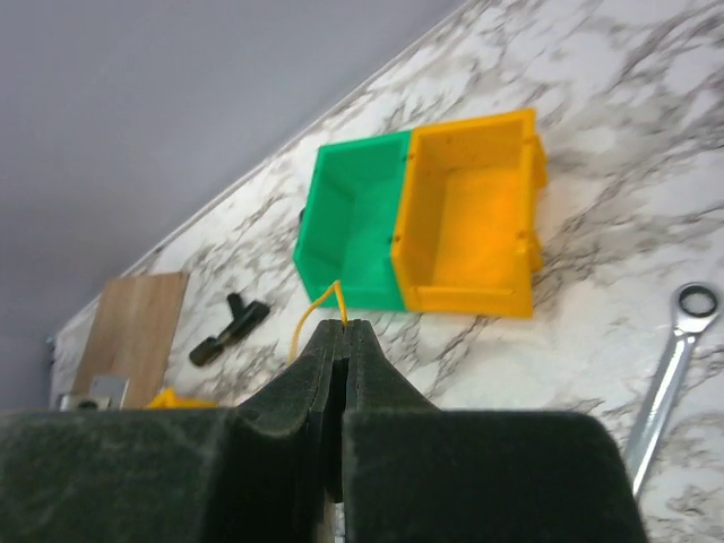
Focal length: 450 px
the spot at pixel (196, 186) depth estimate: 71.2 cm.
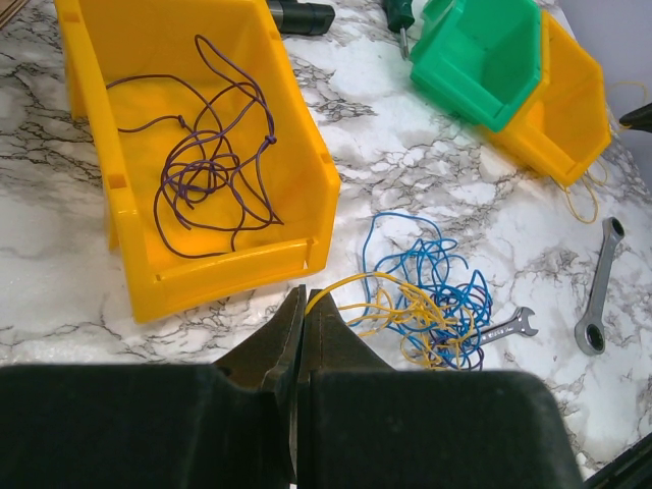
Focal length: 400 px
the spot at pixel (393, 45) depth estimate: 44.5 cm.
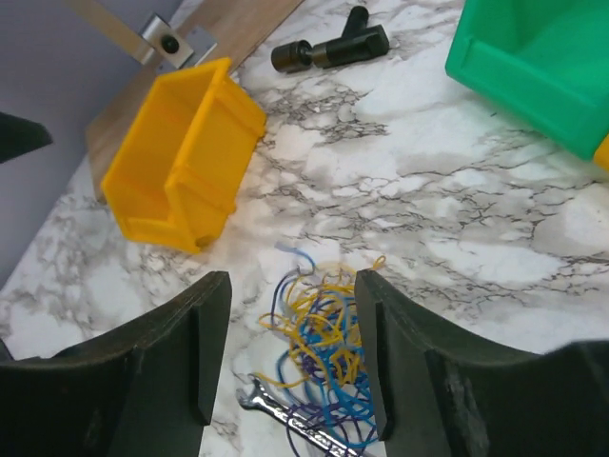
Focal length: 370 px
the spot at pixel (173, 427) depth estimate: 8.6 cm.
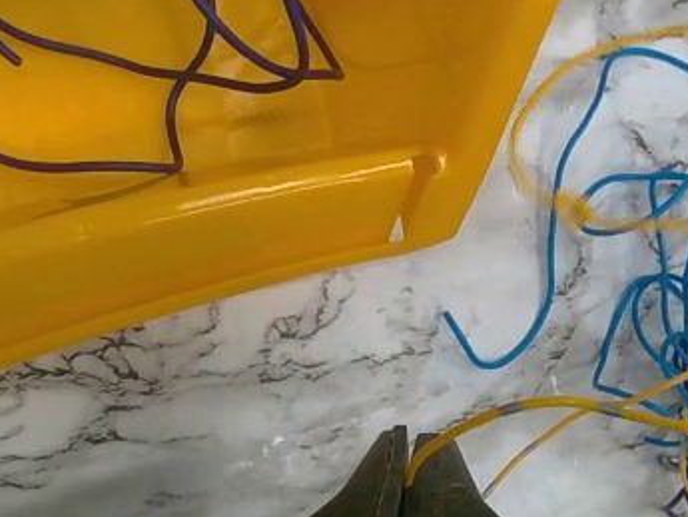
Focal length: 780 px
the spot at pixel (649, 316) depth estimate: 23.8 cm.
